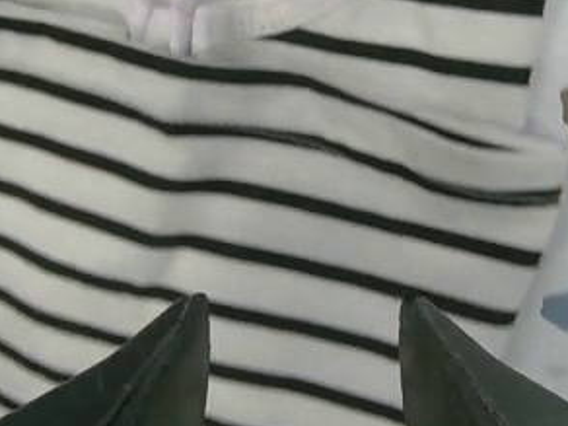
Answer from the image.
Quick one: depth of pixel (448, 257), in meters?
about 0.229 m

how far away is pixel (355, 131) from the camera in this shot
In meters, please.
about 0.228 m

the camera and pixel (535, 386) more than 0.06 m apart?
yes

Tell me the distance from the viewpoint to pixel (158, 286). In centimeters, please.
about 25.4 cm

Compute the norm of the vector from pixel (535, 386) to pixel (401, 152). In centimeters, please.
about 13.4 cm

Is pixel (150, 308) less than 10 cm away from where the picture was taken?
no

